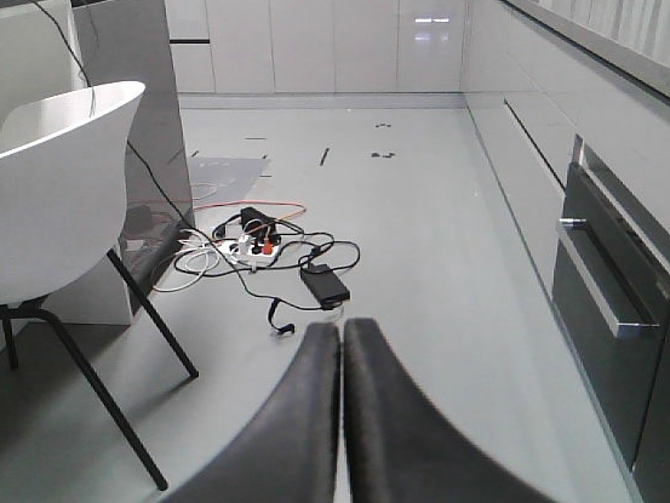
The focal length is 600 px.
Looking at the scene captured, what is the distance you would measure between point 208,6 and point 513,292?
111.17 inches

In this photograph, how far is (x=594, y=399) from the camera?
4.243ft

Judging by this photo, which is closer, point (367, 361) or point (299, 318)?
point (367, 361)

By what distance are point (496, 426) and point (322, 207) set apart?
1.179 meters

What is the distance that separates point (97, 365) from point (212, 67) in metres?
2.622

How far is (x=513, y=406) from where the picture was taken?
130.3 centimetres

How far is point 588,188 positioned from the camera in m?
1.199

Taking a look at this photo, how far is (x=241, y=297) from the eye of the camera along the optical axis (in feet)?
6.241

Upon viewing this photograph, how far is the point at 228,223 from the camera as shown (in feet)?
7.687

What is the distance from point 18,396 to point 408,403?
5.552 ft

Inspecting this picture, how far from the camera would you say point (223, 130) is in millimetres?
3132

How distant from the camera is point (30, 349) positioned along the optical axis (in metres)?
1.709

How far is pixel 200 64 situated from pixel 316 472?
158.74 inches

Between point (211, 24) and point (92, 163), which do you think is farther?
point (211, 24)

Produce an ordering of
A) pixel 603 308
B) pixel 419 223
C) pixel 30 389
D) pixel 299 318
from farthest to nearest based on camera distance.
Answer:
pixel 419 223, pixel 299 318, pixel 30 389, pixel 603 308

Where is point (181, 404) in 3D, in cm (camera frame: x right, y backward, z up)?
(-37.3, -149.1, -36.9)

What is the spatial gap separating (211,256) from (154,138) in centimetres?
46.8

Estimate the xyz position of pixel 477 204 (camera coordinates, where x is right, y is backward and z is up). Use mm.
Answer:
(528, -2198, 175)

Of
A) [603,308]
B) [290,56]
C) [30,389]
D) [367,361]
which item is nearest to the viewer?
[367,361]

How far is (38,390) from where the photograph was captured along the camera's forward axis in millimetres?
1556

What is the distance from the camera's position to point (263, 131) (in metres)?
3.104

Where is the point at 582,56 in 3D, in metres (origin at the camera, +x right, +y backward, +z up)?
(0.512, -1.218, 0.405)

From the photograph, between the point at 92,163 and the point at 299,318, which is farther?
the point at 299,318
